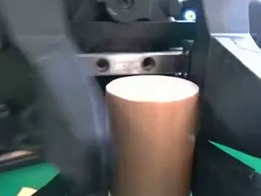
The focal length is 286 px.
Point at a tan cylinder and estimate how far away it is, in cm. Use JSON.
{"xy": [147, 158], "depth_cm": 8.8}
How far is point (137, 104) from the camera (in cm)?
8.2
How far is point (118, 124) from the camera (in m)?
0.088
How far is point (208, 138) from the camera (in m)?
0.101
